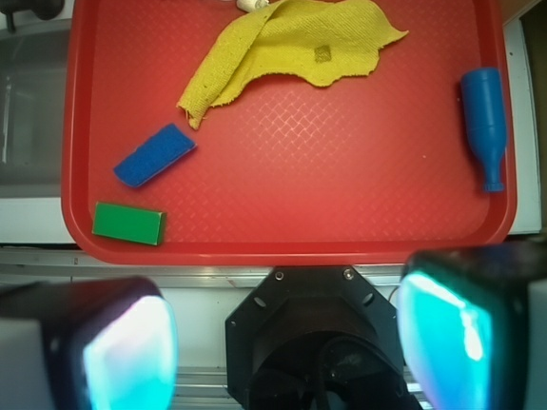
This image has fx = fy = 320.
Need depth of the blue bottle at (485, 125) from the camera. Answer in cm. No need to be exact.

It's 29 cm away.

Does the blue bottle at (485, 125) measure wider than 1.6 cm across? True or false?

true

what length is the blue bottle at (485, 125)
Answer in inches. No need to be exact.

5 in end to end.

